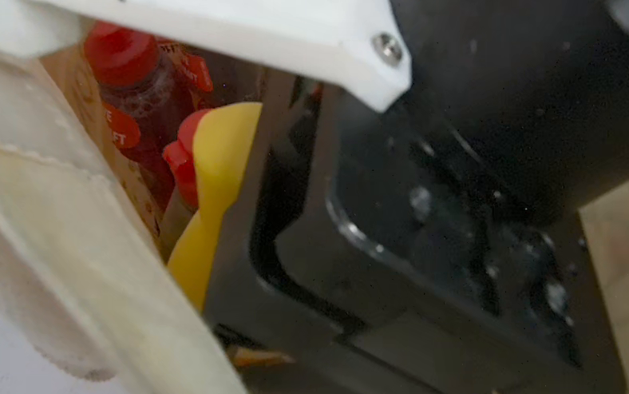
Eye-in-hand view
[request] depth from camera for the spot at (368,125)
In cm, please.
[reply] 8.2 centimetres
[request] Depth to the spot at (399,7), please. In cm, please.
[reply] 8.8 centimetres
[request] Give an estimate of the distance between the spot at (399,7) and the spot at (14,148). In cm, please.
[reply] 6.3 centimetres
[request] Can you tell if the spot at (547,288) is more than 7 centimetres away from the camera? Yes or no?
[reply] yes
